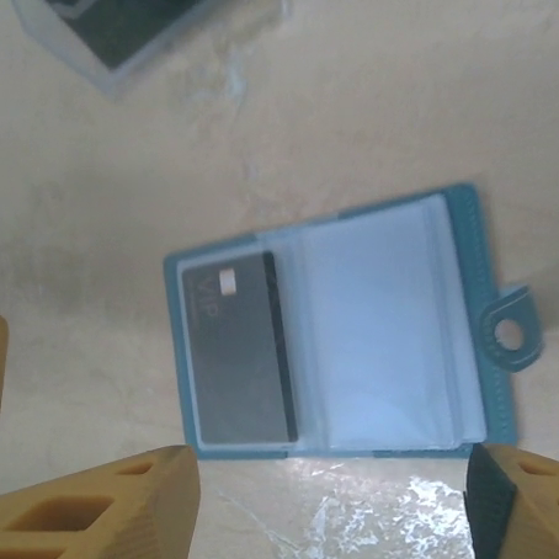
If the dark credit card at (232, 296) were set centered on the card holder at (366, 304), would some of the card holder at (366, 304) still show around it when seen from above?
yes

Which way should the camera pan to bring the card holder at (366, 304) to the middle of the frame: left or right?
right

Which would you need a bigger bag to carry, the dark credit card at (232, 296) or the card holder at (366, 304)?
the card holder

